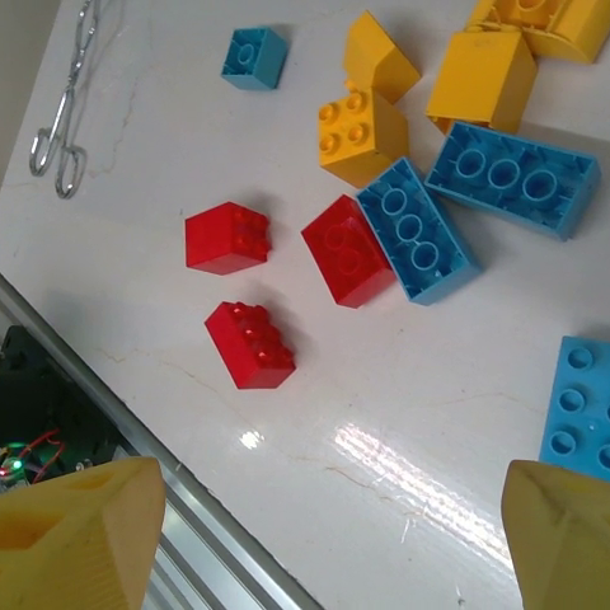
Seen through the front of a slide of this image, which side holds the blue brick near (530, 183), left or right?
right
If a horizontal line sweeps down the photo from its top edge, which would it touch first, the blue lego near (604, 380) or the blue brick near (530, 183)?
the blue brick
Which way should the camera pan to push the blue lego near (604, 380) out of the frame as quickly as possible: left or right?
left
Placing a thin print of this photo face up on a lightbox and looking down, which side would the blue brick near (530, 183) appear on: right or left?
right
